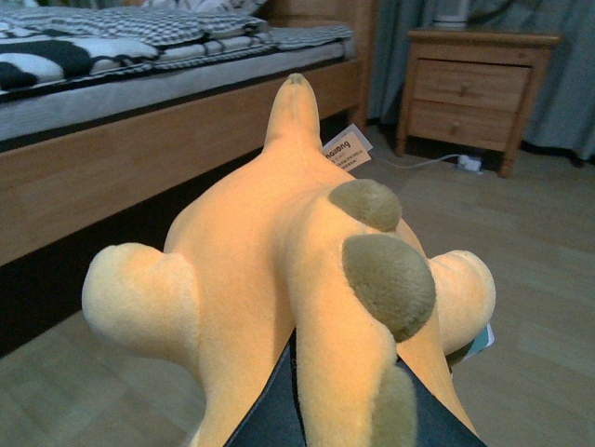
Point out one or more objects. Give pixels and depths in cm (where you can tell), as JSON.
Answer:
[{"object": "white paper tag", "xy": [346, 150]}, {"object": "orange-yellow plush animal", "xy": [271, 252], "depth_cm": 12.1}]

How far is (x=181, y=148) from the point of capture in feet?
2.688

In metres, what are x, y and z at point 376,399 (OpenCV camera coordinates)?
(0.013, 0.028, 0.060)

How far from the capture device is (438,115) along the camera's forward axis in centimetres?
166.4

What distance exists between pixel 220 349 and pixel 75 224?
0.688 m

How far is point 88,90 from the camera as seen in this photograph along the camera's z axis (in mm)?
656

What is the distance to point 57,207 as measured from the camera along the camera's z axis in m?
0.654

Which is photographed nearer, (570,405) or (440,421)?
(440,421)

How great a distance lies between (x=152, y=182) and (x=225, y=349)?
28.95 inches

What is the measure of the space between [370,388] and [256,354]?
0.192 feet

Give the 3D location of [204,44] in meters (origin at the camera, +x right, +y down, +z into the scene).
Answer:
(-0.212, -0.417, 0.838)

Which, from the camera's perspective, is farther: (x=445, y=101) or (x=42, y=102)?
(x=445, y=101)

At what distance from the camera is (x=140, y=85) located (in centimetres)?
72.9

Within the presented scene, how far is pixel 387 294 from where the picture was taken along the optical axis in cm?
6.8

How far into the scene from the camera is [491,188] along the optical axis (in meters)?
1.421

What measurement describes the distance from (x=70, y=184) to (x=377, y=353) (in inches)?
29.17

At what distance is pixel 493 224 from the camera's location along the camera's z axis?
1.195m

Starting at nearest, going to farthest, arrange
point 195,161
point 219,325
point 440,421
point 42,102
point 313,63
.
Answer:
point 440,421
point 219,325
point 42,102
point 195,161
point 313,63
